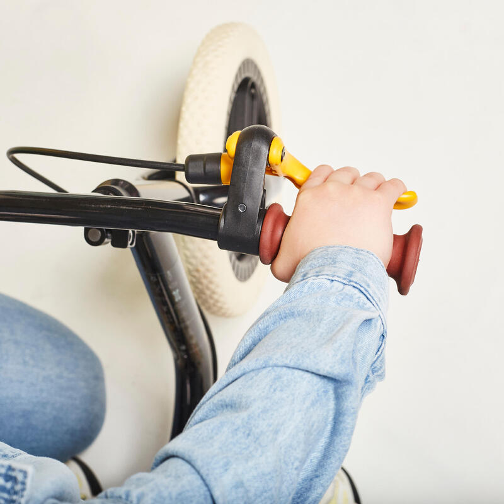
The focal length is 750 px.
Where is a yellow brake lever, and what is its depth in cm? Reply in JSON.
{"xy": [288, 167], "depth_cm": 46.0}
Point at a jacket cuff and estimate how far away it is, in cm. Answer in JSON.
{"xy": [348, 271], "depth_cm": 40.6}
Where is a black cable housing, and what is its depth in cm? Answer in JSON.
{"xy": [84, 158], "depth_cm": 49.0}
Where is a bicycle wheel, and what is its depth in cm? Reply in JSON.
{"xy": [205, 128], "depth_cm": 63.1}
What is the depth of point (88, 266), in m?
0.896
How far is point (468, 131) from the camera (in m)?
0.783
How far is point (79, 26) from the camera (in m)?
0.879
